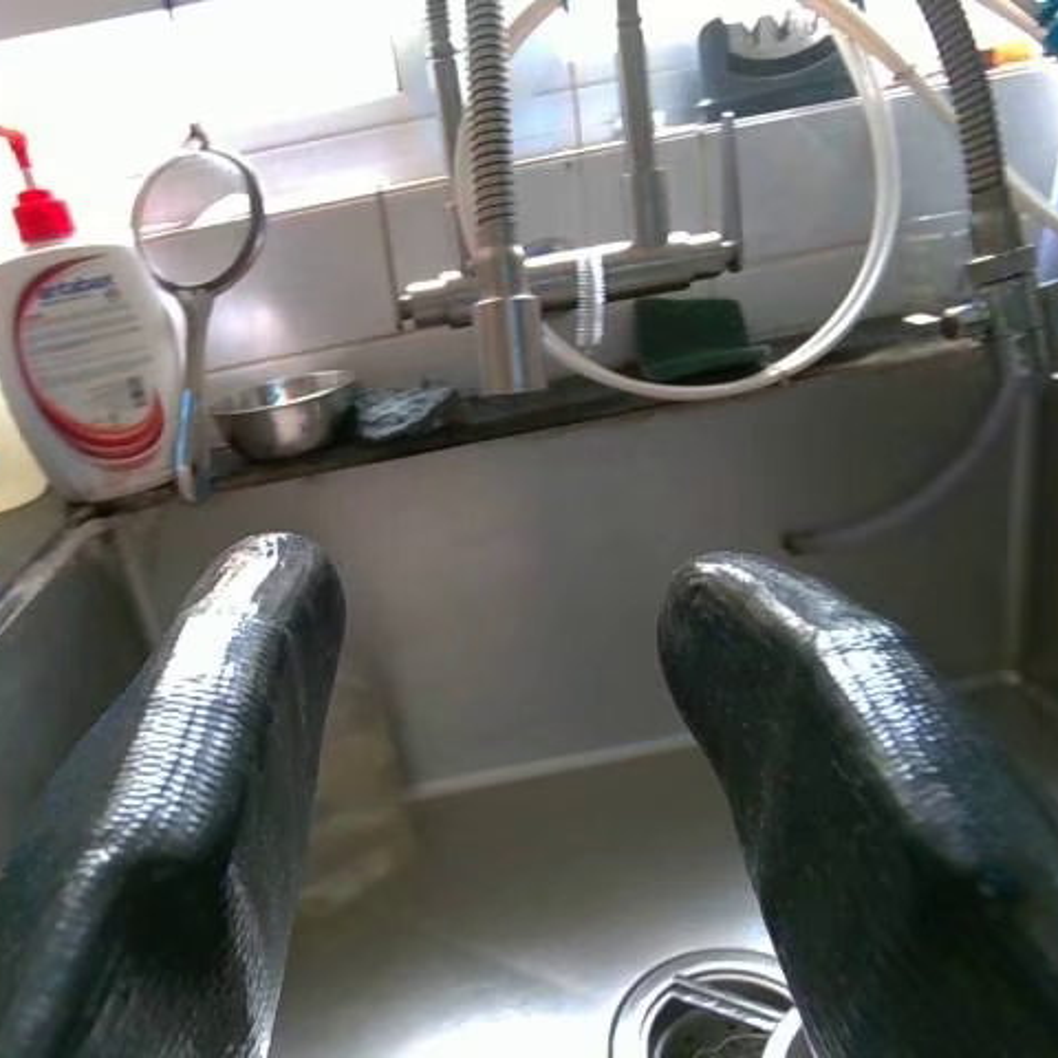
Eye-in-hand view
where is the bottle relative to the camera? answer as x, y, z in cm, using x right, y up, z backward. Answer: (-19.8, 10.7, -45.7)
